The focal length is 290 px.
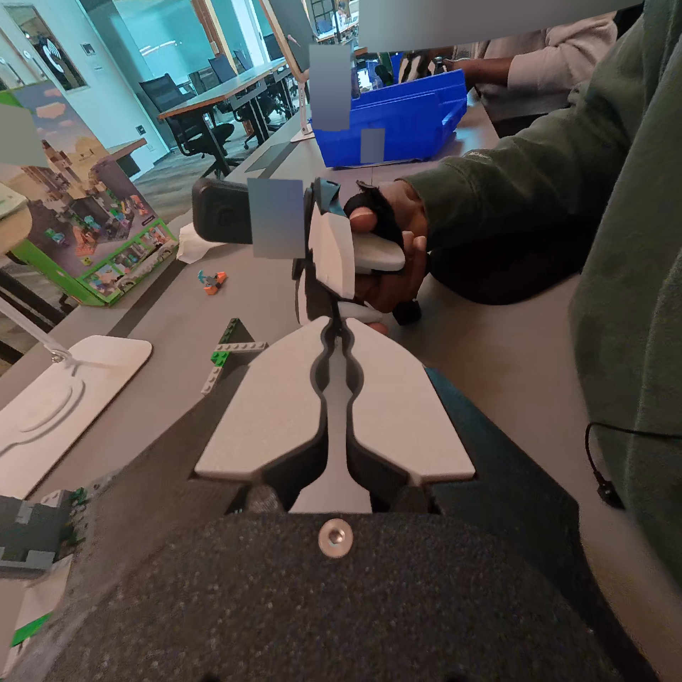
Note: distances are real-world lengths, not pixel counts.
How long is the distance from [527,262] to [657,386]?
0.632 feet

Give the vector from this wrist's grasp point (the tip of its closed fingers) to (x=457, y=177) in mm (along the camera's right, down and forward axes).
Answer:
(110, -143, 123)

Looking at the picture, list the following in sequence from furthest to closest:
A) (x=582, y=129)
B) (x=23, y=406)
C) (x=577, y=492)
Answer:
(x=23, y=406) → (x=582, y=129) → (x=577, y=492)

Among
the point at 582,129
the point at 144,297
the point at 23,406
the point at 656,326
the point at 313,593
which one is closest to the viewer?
the point at 313,593

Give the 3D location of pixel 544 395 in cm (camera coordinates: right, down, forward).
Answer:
(15.5, 4.1, 21.8)

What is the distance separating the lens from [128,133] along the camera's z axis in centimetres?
468.4

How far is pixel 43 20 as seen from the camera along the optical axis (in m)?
3.706

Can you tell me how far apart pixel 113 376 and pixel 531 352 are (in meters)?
0.460

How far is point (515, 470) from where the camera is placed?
0.213ft

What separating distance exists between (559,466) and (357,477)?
18.3 centimetres

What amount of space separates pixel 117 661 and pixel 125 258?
0.615 meters

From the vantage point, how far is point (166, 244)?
564 mm

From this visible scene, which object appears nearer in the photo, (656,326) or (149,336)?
(656,326)

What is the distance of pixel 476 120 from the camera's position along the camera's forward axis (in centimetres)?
67.6

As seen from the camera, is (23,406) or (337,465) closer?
(337,465)

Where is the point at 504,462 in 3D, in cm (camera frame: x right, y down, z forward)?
(3.8, 2.8, 6.7)

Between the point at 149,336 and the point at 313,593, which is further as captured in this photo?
the point at 149,336

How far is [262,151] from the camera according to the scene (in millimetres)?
1033

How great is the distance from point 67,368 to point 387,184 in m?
0.465

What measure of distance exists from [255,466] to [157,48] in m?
7.034

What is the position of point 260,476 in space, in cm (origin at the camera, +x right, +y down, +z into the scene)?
(-1.8, 3.0, 6.2)

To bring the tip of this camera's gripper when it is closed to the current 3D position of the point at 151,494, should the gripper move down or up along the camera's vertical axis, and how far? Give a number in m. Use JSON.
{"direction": "down", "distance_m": 0.040}

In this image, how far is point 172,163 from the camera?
4.710 meters

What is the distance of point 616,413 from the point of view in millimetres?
167

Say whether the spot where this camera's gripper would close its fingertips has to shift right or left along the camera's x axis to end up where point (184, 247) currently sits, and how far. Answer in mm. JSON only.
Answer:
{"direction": "left", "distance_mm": 273}

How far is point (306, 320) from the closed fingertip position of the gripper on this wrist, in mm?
32

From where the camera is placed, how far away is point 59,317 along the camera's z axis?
4.238 ft
